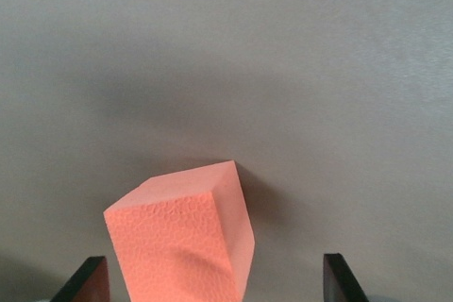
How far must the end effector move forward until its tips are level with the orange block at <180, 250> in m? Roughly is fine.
0.01 m

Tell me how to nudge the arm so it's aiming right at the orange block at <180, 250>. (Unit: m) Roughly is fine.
Left: 0.02 m; up: 0.00 m

